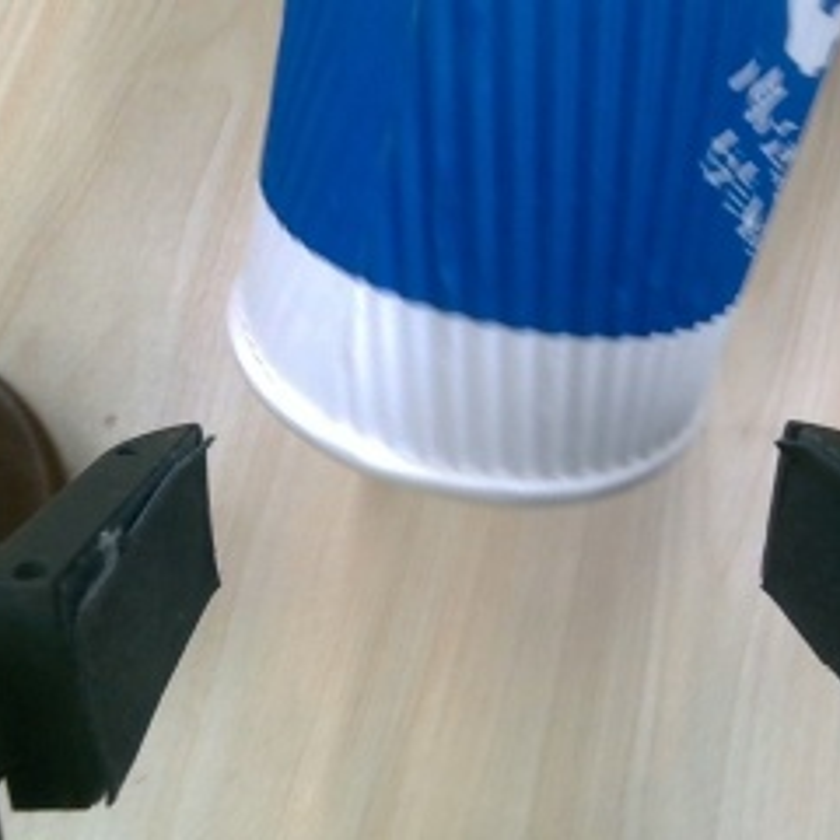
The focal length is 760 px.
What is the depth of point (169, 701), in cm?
18.0
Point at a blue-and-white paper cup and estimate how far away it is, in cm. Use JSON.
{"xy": [526, 159], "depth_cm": 7.6}
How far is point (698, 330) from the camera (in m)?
0.090
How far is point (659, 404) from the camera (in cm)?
9.2
